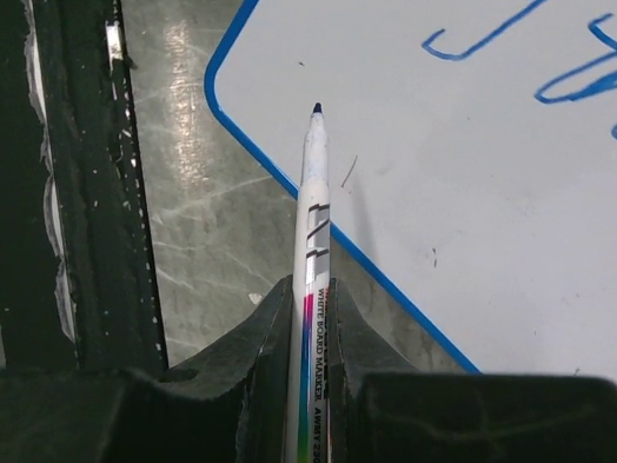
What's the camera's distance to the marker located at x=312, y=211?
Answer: About 13.5 cm
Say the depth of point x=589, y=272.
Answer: About 19.0 cm
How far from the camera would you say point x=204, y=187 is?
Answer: About 36.1 cm
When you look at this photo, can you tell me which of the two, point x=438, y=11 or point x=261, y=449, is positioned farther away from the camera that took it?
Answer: Point x=438, y=11
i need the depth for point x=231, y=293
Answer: About 36.0 cm
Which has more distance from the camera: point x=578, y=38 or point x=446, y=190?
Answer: Point x=446, y=190
